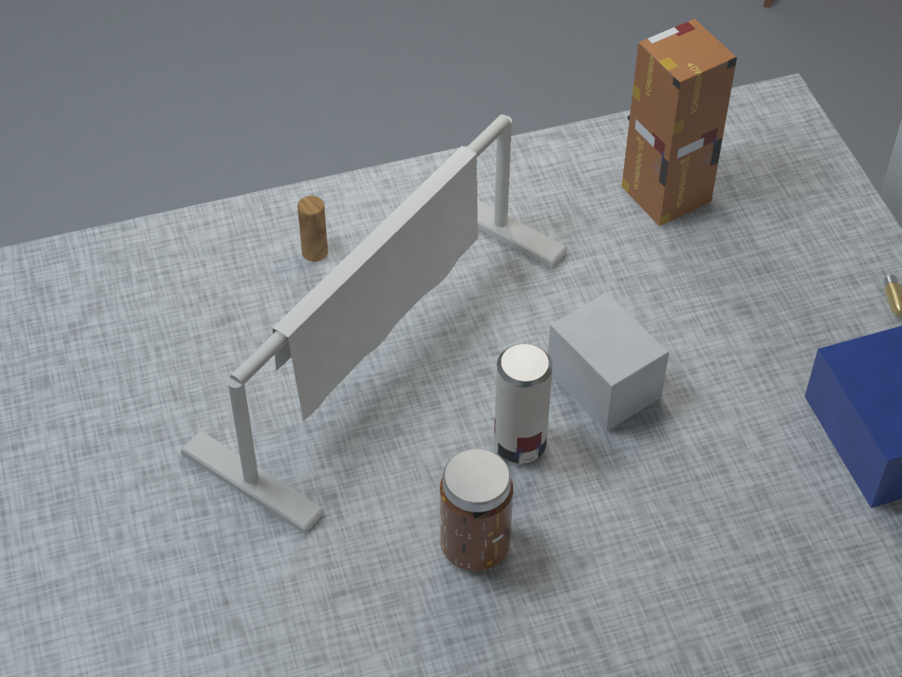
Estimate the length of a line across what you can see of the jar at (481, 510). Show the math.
True size ~ 6.6 cm
Edges: (440, 510), (512, 510)
Apparent size = 512 - 440 = 72 px
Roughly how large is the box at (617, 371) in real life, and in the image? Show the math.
True size ~ 12.6 cm
Edges: (564, 317), (649, 404)
Apparent size = sqrt((649 - 564)**2 + (404 - 317)**2) = 122 px
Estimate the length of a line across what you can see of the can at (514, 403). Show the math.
True size ~ 5.1 cm
Edges: (495, 402), (548, 405)
Apparent size = sqrt((548 - 495)**2 + (405 - 402)**2) = 53 px
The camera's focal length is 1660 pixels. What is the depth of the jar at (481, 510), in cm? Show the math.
Distance = focal length * true size / apparent size = 1660 * 6.6 / 72 = 152.2 cm
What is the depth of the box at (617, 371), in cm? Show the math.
Distance = focal length * true size / apparent size = 1660 * 12.6 / 122 = 171.4 cm
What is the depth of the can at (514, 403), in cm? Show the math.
Distance = focal length * true size / apparent size = 1660 * 5.1 / 53 = 159.7 cm
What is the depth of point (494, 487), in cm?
150.9
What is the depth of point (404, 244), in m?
1.656
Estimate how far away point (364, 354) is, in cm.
168.8
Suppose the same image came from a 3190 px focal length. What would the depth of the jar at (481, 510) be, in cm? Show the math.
Distance = focal length * true size / apparent size = 3190 * 6.6 / 72 = 292.4 cm
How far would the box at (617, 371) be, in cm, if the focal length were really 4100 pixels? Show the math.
Distance = focal length * true size / apparent size = 4100 * 12.6 / 122 = 423.4 cm
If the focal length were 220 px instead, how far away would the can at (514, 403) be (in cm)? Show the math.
Distance = focal length * true size / apparent size = 220 * 5.1 / 53 = 21.2 cm
